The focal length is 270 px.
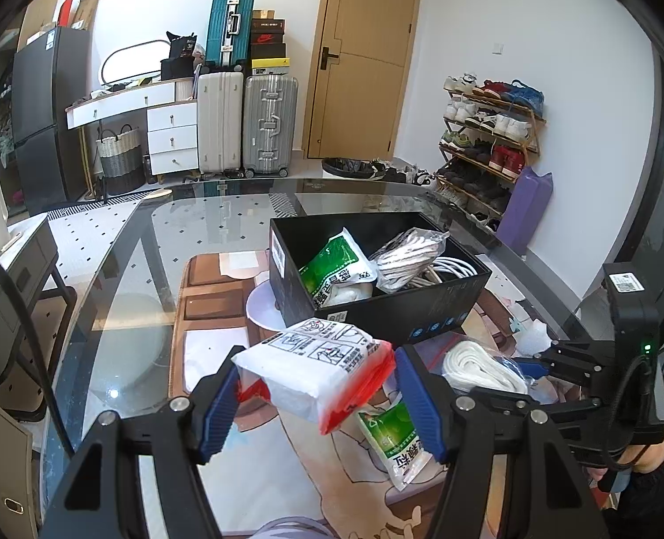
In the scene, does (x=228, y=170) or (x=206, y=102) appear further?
(x=228, y=170)

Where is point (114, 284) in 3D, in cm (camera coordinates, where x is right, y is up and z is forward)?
(-25.0, -1.5, 23.8)

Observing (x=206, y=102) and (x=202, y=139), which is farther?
(x=202, y=139)

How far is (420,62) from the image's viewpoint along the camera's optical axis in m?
1.845

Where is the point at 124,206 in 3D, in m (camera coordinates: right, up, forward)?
(-1.282, 0.408, 1.293)

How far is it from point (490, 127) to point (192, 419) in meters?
1.717

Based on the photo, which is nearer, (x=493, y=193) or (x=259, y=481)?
(x=259, y=481)

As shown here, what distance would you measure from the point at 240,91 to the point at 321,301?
170.5 cm

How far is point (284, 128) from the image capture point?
1.605m

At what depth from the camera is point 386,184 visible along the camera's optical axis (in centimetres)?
62.1

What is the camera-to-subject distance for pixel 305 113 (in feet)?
6.682

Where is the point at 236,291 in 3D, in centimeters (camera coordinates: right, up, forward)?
(-9.5, -2.2, 25.7)

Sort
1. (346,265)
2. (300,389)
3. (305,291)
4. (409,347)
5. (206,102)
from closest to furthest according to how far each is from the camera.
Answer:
(300,389) → (409,347) → (305,291) → (346,265) → (206,102)

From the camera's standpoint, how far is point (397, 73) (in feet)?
6.539

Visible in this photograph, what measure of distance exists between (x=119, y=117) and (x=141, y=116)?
202mm

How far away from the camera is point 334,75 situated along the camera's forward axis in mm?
1876

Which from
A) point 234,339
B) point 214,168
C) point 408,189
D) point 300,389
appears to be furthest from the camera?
point 214,168

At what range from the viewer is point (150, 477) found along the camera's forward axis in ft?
0.344

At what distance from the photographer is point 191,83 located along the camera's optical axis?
124.2cm

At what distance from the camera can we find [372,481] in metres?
0.134

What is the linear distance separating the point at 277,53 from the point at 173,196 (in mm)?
1613

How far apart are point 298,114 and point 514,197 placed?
177.0cm

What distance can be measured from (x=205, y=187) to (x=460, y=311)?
0.487 metres
